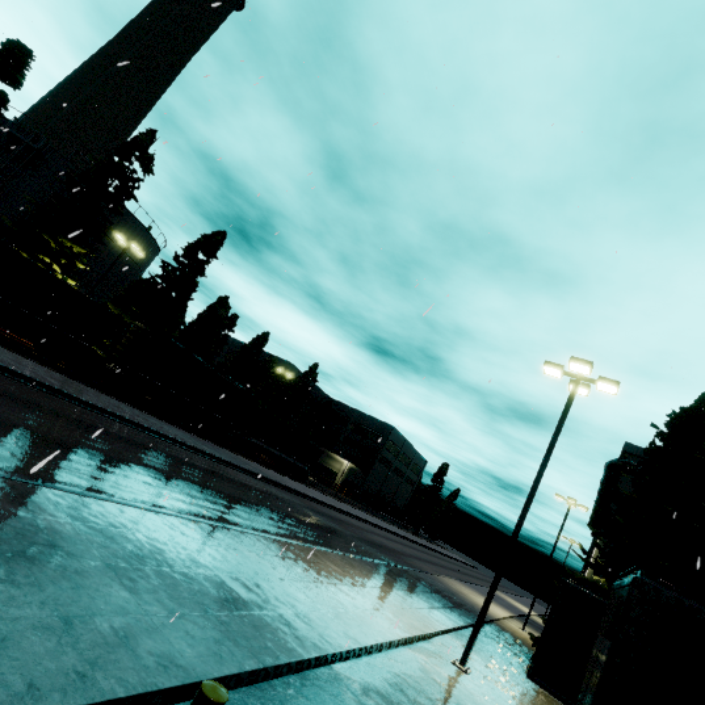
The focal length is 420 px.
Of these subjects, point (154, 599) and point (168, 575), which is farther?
point (168, 575)

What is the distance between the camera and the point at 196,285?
42.2 m

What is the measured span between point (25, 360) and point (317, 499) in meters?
24.0

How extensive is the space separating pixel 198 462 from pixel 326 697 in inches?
693

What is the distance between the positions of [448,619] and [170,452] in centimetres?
1458

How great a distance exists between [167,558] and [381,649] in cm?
563

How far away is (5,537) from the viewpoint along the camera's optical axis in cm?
565

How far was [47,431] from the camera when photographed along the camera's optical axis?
12565 millimetres

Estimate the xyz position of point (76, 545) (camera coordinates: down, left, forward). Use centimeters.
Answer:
(292, 415, 646)

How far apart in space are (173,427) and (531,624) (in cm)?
3556

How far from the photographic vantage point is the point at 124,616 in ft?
17.7

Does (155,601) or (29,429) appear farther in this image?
(29,429)

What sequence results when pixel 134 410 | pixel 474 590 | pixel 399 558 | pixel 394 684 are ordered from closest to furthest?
pixel 394 684 → pixel 134 410 → pixel 399 558 → pixel 474 590

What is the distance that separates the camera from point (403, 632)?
1167 cm

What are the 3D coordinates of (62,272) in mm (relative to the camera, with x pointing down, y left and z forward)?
(-6418, 23259, 34516)

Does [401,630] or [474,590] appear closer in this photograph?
[401,630]

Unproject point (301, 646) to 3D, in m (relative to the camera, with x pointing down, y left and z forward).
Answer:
(5.11, 0.88, 7.30)

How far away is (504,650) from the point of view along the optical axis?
60.1 ft

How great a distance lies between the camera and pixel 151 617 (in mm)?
5688

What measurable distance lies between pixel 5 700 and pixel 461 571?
61238 millimetres

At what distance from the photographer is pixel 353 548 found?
23.6m

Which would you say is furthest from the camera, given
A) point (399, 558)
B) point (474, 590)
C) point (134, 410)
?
point (474, 590)

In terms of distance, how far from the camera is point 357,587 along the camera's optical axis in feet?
45.2
